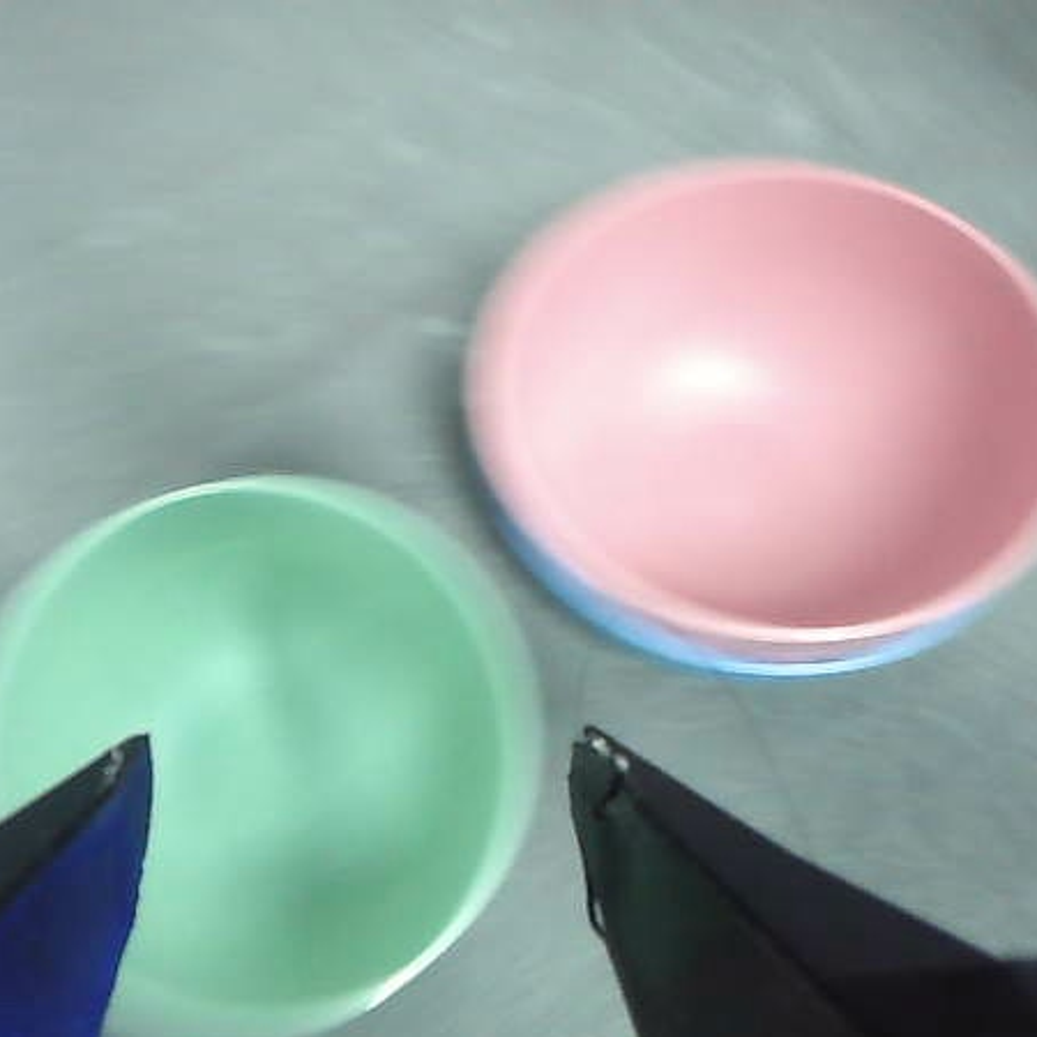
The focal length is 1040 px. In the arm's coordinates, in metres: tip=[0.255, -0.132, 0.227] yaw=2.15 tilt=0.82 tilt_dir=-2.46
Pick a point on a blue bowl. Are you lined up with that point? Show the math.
Blue bowl: pixel (625, 627)
Where the gripper would land, going straight down: (437, 942)
Error right in the picture ≈ 0.057 m
Error up in the picture ≈ 0.091 m
Picture right, in the arm's axes = (cos(yaw), sin(yaw)) = (cos(2.15), sin(2.15)) = (-0.547, 0.837)
Picture up, in the arm's axes = (-sin(yaw), cos(yaw)) = (-0.837, -0.547)
Move = error right × picture right + error up × picture up = 0.057 × (-0.547, 0.837) + 0.091 × (-0.837, -0.547) = (-0.107, -0.002) m
Target = tip + move = (0.255, -0.132) + (-0.107, -0.002) = (0.148, -0.134) m
Length of the move = √((-0.107)² + (-0.002)²) = 0.107 m
Lined up (within 0.02 m)? 0.107 ≥ 0.02, so no
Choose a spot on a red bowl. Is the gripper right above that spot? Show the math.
Red bowl: pixel (773, 404)
Where the gripper would land, going straight down: (437, 942)
Error right in the picture ≈ 0.119 m
Error up in the picture ≈ 0.179 m
Picture right, in the arm's axes = (cos(yaw), sin(yaw)) = (cos(2.15), sin(2.15)) = (-0.547, 0.837)
Picture up, in the arm's axes = (-sin(yaw), cos(yaw)) = (-0.837, -0.547)
Move = error right × picture right + error up × picture up = 0.119 × (-0.547, 0.837) + 0.179 × (-0.837, -0.547) = (-0.215, 0.002) m
Target = tip + move = (0.255, -0.132) + (-0.215, 0.002) = (0.040, -0.130) m
Length of the move = √((-0.215)² + 0.002²) = 0.215 m
Lined up (within 0.02 m)? 0.215 ≥ 0.02, so no
